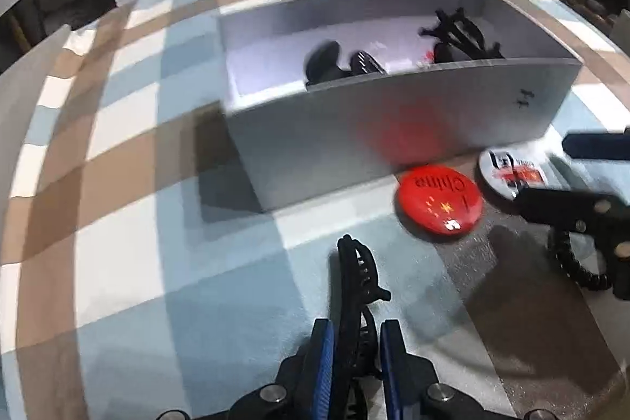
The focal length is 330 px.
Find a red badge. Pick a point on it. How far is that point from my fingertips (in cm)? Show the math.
Where the fingertips would meet: at (355, 335), depth ≈ 13.1 cm
Red badge: at (435, 195), depth ≈ 15.2 cm
Forward = object depth - fingertip depth = 15.2 - 13.1 = 2.1 cm
Right of the fingertips ≈ 3.7 cm
Down from the fingertips ≈ -6.0 cm
Total distance = √(forward² + right² + down²) = √(2.1² + 3.7² + (-6.0)²) = 7.4 cm
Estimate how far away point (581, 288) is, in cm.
14.0
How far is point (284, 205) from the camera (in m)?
0.155
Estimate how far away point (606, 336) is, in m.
0.129
